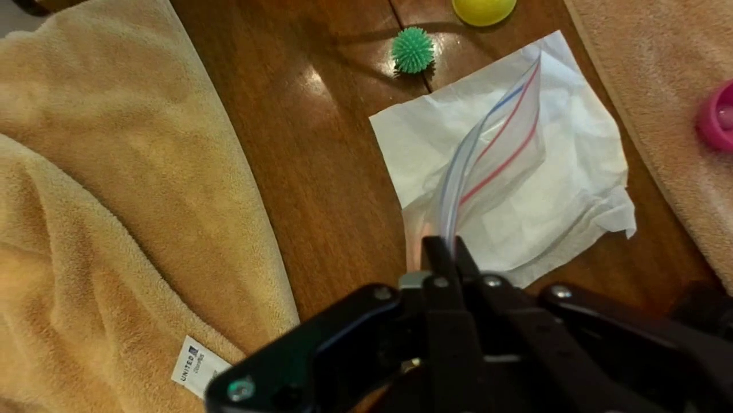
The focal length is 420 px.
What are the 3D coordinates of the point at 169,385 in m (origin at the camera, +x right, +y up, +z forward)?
(-0.188, -0.166, 0.396)

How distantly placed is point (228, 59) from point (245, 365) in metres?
0.396

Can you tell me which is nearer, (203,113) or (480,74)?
(480,74)

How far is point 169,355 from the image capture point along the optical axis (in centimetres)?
39.5

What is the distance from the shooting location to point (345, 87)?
0.400 metres

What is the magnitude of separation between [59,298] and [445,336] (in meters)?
0.440

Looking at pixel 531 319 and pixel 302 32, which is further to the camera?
pixel 302 32

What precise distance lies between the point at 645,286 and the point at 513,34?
0.243 m

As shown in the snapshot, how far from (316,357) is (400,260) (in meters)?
0.291

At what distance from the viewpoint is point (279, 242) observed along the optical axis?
40.2 cm

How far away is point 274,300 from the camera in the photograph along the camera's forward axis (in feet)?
1.221

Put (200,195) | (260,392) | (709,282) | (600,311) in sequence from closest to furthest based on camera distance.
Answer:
(260,392) → (600,311) → (709,282) → (200,195)

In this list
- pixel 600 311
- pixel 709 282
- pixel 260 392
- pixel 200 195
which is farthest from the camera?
pixel 200 195

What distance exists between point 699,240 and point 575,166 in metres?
0.117

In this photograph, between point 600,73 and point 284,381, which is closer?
point 284,381

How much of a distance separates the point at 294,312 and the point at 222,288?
0.247 ft

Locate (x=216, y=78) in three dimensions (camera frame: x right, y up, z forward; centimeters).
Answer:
(-15.5, 13.2, 42.4)

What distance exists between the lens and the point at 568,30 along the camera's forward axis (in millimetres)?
367

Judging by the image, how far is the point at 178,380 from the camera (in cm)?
39.5

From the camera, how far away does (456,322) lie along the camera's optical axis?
100 mm

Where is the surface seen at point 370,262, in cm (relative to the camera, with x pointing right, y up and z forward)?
(0.1, -4.8, 38.7)

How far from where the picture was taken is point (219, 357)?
372 mm

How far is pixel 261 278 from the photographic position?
38.1cm
